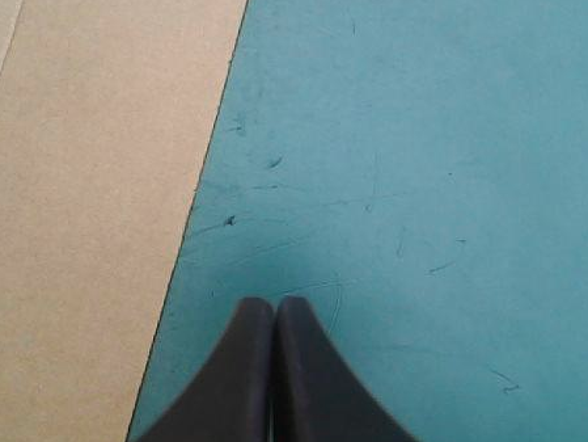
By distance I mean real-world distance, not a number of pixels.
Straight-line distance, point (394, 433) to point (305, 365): 1.8 cm.
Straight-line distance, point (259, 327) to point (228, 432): 2.9 cm.
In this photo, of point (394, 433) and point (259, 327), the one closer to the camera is point (394, 433).
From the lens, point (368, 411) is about 8.5 cm away.
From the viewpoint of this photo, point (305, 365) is 9.5 cm away.
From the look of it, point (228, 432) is 7.8 cm from the camera.
